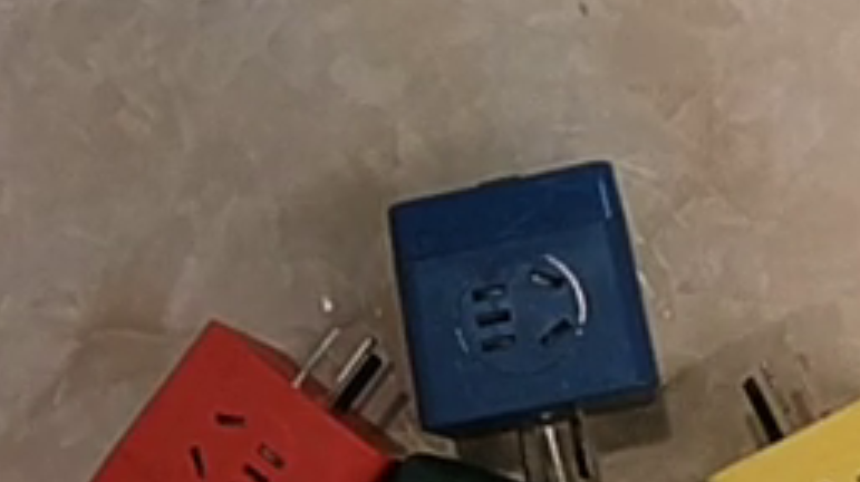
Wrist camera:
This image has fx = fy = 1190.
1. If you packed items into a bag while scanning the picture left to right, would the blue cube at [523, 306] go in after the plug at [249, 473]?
Yes
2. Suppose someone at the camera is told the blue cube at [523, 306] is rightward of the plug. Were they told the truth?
Yes
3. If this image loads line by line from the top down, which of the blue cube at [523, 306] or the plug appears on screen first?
The blue cube
